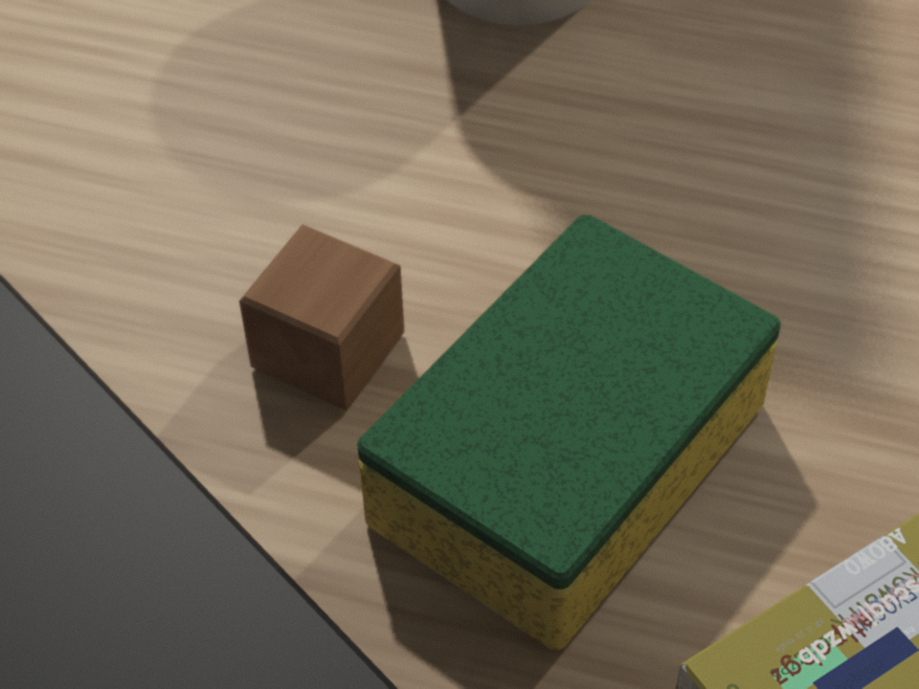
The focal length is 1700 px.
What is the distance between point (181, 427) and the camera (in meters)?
0.411

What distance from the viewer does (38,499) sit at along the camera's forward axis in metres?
0.384

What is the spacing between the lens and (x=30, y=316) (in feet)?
1.369

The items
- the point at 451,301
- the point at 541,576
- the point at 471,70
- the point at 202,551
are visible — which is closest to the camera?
the point at 541,576

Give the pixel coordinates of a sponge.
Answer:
(567, 427)

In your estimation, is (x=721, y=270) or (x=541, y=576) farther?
(x=721, y=270)

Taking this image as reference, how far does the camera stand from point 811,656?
1.092ft

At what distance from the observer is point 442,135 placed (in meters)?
0.471

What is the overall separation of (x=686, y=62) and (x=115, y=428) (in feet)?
0.653

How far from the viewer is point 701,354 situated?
38.1 cm

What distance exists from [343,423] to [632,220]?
0.323 ft

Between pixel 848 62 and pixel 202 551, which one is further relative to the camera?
pixel 848 62

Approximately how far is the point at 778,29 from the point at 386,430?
0.201 metres

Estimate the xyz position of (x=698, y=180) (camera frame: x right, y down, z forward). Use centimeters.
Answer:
(6.4, -4.4, 45.9)

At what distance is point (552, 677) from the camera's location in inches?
14.51

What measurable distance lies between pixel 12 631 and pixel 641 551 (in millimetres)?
139

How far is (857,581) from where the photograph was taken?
34.3 cm

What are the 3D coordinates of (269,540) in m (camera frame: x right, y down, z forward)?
(-0.044, 0.045, 0.391)
